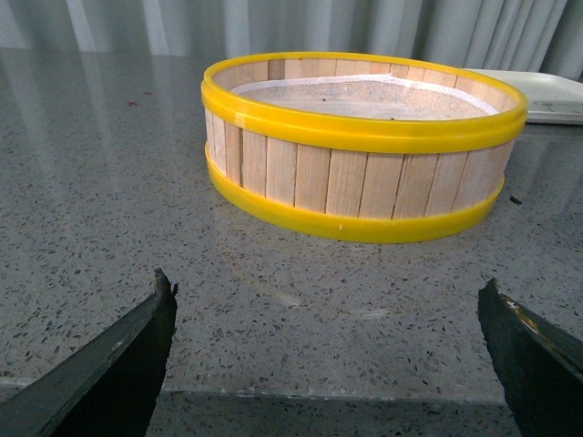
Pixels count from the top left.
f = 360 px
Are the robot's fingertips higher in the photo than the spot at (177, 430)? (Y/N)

Y

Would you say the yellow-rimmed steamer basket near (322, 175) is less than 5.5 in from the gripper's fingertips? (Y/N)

Y

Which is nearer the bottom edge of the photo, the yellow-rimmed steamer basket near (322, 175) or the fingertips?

the fingertips

